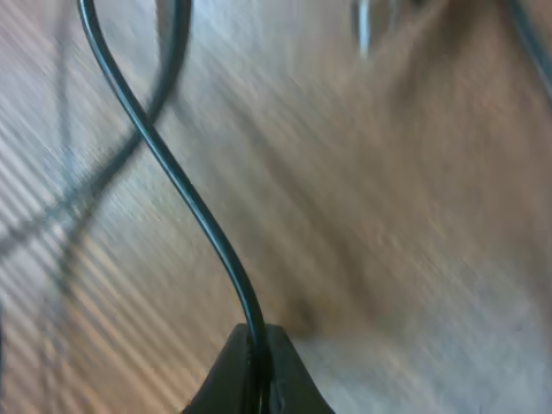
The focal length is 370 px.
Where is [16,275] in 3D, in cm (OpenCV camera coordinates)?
(-8.7, 2.3, 12.0)

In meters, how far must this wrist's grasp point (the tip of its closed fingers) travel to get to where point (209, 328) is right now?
0.020

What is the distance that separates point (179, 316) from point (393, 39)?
0.093 m

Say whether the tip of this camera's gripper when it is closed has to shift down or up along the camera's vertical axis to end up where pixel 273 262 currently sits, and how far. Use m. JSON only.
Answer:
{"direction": "up", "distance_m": 0.020}

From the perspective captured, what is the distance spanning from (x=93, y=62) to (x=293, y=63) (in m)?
0.058

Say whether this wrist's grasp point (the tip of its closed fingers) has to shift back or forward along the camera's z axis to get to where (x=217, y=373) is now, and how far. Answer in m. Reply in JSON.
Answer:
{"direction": "back", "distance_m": 0.028}

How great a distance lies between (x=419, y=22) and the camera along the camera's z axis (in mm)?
86

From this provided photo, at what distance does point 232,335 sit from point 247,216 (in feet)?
0.102

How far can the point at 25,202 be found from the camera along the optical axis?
115 millimetres

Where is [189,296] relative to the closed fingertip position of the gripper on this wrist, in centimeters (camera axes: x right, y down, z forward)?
(-2.1, -0.9, 1.3)

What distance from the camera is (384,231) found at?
0.094 metres

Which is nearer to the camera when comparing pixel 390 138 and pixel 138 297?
pixel 390 138

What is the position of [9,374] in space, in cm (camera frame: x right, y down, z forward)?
(-9.4, 5.9, 12.7)

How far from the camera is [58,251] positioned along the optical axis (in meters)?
0.115

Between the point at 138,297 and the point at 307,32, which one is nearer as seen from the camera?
the point at 307,32

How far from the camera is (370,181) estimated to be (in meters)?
0.093

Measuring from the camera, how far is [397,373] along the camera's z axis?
0.098m

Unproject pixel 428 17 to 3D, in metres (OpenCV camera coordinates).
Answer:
(0.034, -0.043, 0.085)

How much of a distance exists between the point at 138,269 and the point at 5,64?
0.075 metres

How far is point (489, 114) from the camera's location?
0.085 meters

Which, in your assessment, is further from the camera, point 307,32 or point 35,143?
point 35,143

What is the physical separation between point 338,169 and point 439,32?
38 mm

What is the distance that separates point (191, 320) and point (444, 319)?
0.225 ft

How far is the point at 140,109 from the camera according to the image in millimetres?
102

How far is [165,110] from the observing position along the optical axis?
3.98 inches
